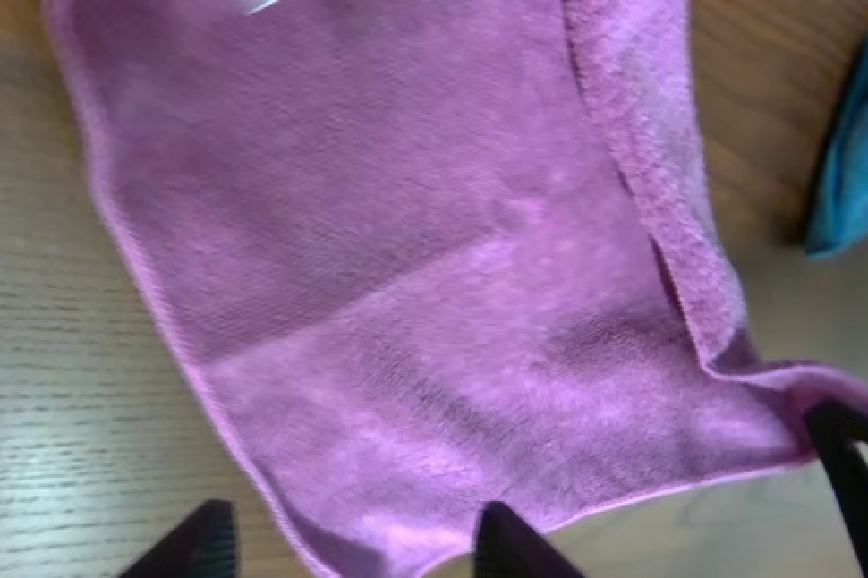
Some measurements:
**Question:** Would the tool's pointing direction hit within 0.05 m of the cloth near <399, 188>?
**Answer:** yes

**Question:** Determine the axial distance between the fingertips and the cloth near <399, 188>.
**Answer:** 0.130 m

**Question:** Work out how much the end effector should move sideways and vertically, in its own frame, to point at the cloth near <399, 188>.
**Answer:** right 0.017 m; up 0.025 m

